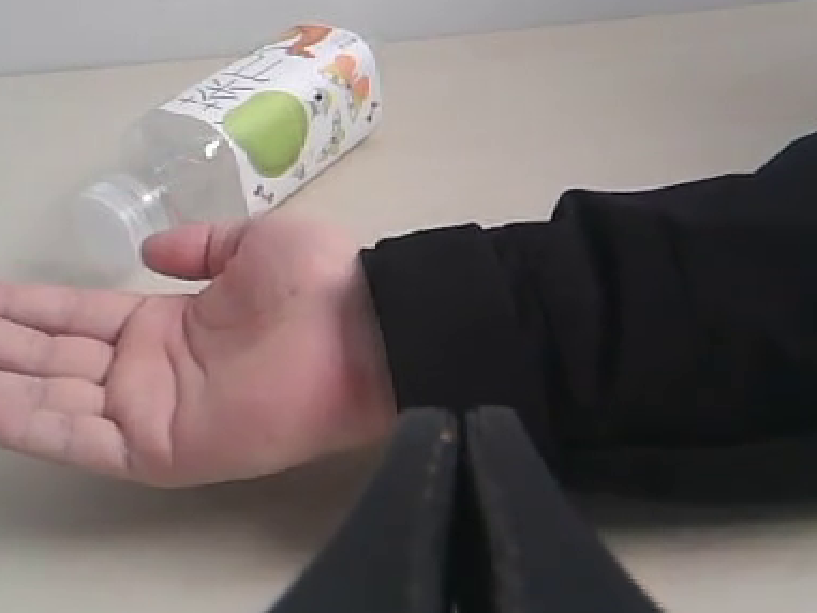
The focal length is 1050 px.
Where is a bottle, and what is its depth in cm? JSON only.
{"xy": [221, 153], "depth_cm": 46.6}
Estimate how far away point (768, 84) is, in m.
0.579
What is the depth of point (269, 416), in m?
0.297
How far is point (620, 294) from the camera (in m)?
0.290
